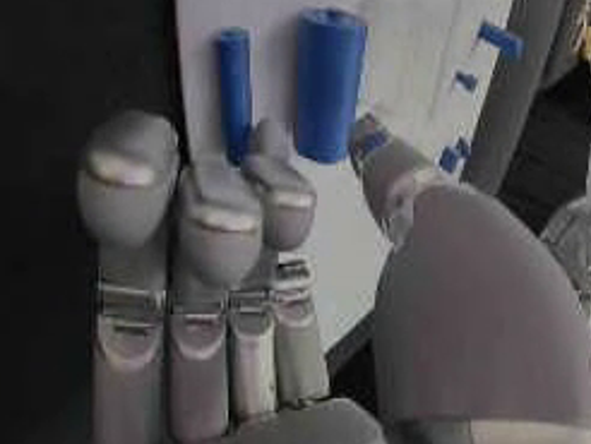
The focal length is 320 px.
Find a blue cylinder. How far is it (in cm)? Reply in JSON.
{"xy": [330, 44], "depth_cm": 13.7}
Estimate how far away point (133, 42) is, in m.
0.104
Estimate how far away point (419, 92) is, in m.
0.263
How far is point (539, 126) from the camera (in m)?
1.813
